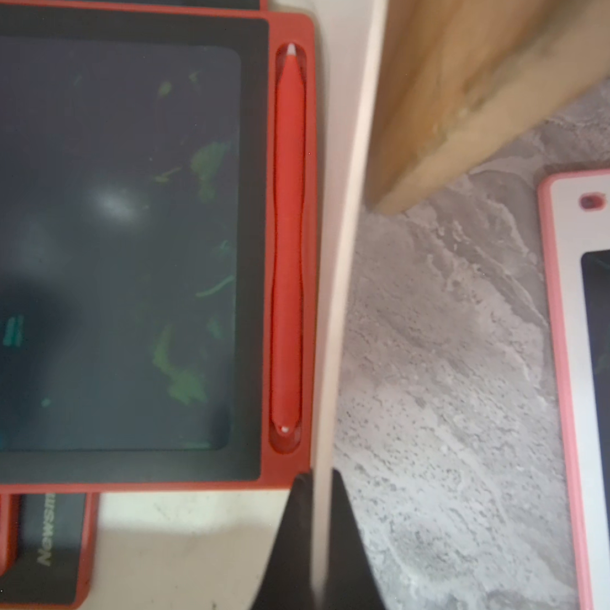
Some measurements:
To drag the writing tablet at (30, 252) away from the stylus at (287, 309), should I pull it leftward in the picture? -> yes
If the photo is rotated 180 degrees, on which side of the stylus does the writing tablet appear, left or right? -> right
